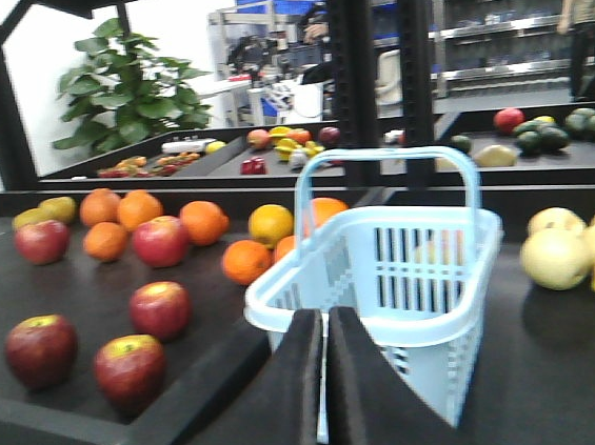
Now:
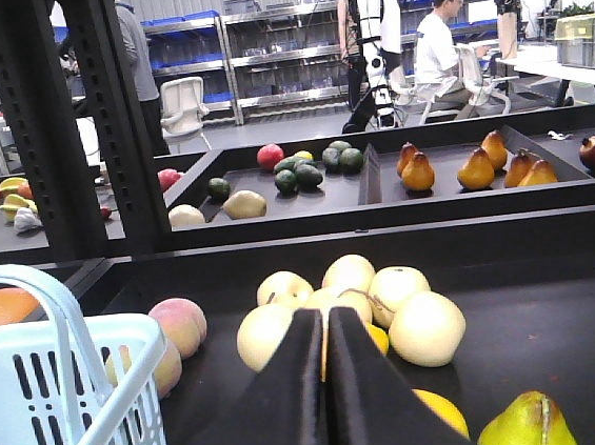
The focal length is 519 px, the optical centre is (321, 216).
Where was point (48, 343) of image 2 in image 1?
[402, 222]
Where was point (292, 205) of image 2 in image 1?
[538, 163]
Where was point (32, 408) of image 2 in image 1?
[379, 268]
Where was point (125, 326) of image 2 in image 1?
[463, 215]
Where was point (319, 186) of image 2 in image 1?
[563, 150]
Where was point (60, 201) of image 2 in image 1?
[357, 137]
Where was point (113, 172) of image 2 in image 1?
[405, 115]
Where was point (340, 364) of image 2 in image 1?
on the gripper
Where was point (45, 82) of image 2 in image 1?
[360, 39]
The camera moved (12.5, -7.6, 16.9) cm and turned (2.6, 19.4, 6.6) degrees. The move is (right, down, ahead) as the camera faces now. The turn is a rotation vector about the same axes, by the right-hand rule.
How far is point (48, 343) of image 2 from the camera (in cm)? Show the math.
In image 1: (402, 222)
Lens distortion: small
With the camera's turn undone = (402, 222) rotated by (-2.6, -19.4, -6.6) degrees = (226, 247)
Parallax in x = 226 - 48 = 178 px
Pixels from centre = 226 - 321 = -95 px
Depth = (focal length * move right - pixels from centre * move ahead) / parallax = (519 * 12.5 - (-95) * 16.9) / 178 = (6487.5 - (-1605.5)) / 178 = 8093 / 178 = 45.5 cm
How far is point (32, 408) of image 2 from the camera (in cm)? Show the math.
In image 1: (379, 268)
Lens distortion: small
With the camera's turn undone = (379, 268) rotated by (-2.6, -19.4, -6.6) degrees = (208, 296)
Parallax in x = 208 - 32 = 176 px
Pixels from centre = 208 - 321 = -113 px
Depth = (focal length * move right - pixels from centre * move ahead) / parallax = (519 * 12.5 - (-113) * 16.9) / 176 = (6487.5 - (-1909.7)) / 176 = 8397.2 / 176 = 47.7 cm
